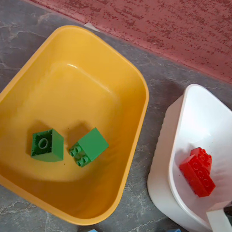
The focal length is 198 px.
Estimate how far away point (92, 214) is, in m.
0.214
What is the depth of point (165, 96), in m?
0.429
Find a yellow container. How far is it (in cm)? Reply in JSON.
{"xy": [68, 90], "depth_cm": 32.1}
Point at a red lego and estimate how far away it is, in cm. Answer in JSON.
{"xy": [197, 171], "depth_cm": 35.7}
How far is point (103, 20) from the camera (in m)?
0.432
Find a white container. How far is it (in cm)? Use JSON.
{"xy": [205, 115], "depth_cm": 41.0}
